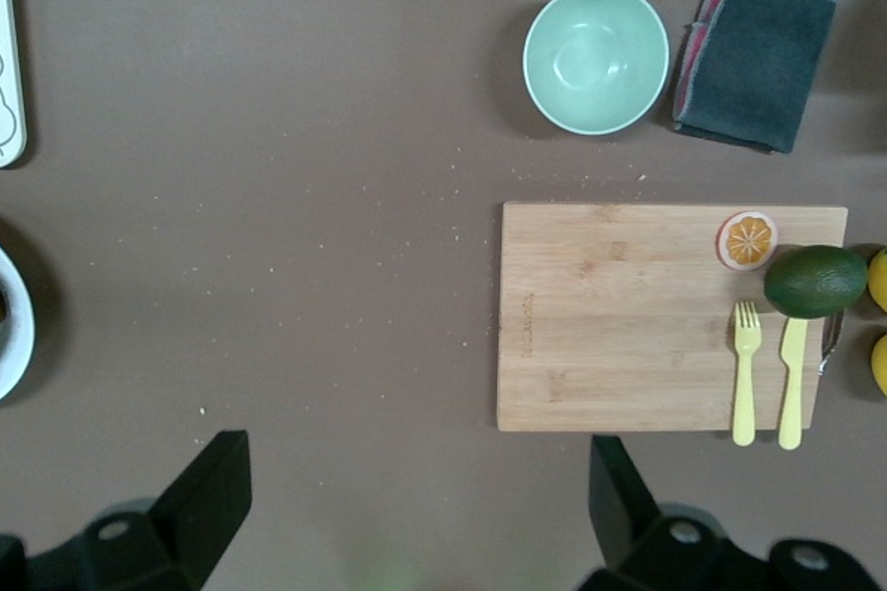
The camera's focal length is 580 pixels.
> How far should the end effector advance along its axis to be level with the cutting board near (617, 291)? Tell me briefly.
Estimated 15 inches.
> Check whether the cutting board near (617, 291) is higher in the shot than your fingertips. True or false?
True.
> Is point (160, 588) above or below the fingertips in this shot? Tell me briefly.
Point (160, 588) appears below the fingertips in the shot.
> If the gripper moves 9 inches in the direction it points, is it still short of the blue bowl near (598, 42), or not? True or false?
true
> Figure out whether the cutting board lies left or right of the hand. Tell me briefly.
Right, I think.
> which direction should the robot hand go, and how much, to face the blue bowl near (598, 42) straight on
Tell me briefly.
Shift 5 inches right and 7 inches up.
